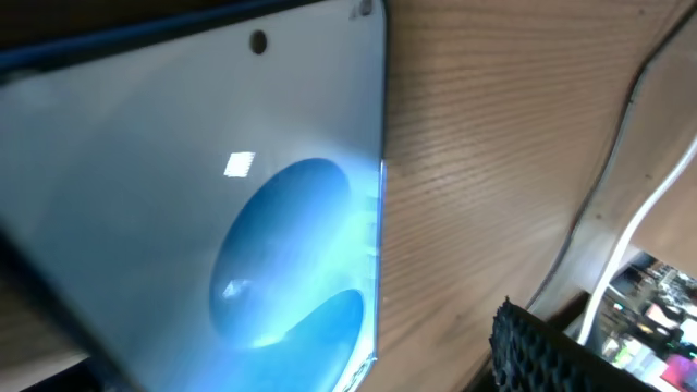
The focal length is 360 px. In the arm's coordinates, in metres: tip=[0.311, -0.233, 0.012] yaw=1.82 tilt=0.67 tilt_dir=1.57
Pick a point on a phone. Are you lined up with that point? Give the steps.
Phone: at (192, 168)
Where the gripper would land if lowered straight down: (302, 269)
Offset right in the picture ≈ -0.023 m
Offset up in the picture ≈ 0.046 m
Picture right, in the arm's axes = (cos(yaw), sin(yaw)) = (cos(1.82), sin(1.82)) = (-0.247, 0.969)
Picture up, in the arm's axes = (-sin(yaw), cos(yaw)) = (-0.969, -0.247)
Move = offset right · picture right + offset up · picture up = -0.023 · (-0.247, 0.969) + 0.046 · (-0.969, -0.247) = (-0.039, -0.034) m
Goal = tip + move = (0.311, -0.233) + (-0.039, -0.034) = (0.272, -0.267) m
Length of the move = √((-0.039)² + (-0.034)²) = 0.052 m
Lined up (within 0.02 m)? 0.052 ≥ 0.02, so no
